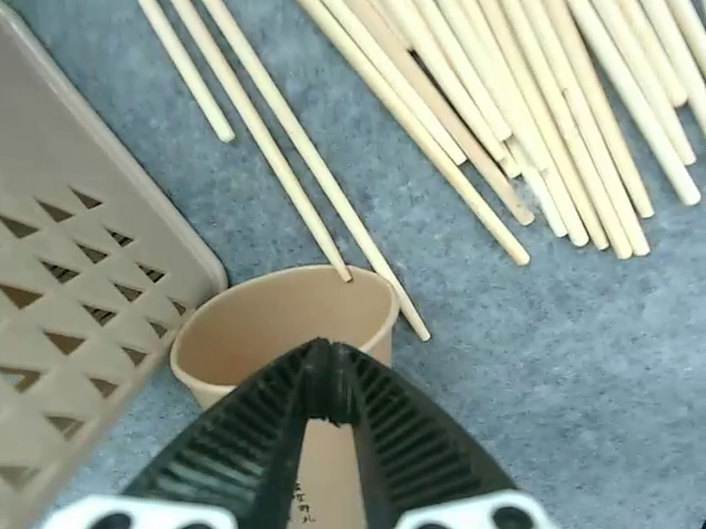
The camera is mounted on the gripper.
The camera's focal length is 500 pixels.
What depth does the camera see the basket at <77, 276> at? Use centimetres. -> 15.0 centimetres or so.
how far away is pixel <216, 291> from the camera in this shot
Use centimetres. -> I'd say 20.1 centimetres.
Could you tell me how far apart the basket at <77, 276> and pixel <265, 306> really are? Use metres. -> ~0.067 metres
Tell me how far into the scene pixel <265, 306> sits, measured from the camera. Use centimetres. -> Maybe 19.5 centimetres.
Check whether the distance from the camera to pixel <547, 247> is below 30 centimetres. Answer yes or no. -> yes
